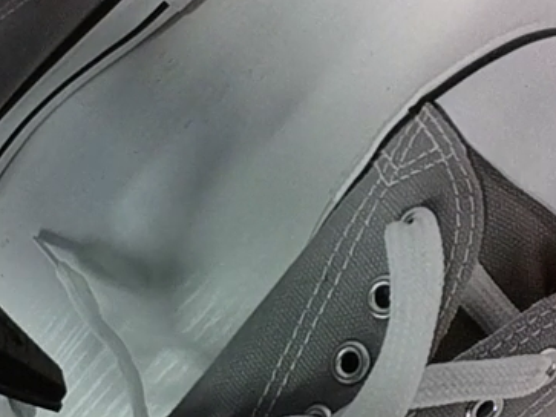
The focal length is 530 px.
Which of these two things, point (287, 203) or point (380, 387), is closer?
point (380, 387)

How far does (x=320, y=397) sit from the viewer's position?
0.369 ft

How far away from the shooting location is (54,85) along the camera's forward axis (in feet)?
0.557

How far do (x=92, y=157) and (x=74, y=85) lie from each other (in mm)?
28

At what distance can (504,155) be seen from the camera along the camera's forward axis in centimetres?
11.1

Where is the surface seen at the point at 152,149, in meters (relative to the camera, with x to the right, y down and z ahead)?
(-0.042, -0.020, 0.175)

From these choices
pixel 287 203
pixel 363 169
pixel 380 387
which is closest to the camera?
pixel 380 387

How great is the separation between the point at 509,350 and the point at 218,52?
0.129 m

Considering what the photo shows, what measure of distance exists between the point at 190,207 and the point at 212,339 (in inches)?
1.68

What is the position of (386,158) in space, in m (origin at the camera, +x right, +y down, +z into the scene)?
(0.025, -0.012, 0.122)

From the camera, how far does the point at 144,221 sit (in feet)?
0.563

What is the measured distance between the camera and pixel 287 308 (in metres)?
0.119

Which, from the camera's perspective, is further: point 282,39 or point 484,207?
point 282,39

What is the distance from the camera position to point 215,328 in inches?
6.36

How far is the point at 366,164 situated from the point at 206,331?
74 millimetres

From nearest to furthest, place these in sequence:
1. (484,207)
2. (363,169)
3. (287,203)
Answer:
1. (484,207)
2. (363,169)
3. (287,203)

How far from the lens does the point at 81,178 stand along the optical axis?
0.587ft

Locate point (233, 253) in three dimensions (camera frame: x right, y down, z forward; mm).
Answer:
(-14, 14, 164)

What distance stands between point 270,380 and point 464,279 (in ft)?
0.159

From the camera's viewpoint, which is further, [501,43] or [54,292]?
[54,292]

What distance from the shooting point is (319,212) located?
0.528 ft

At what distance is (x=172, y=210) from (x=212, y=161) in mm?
21

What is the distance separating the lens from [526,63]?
11.5 centimetres
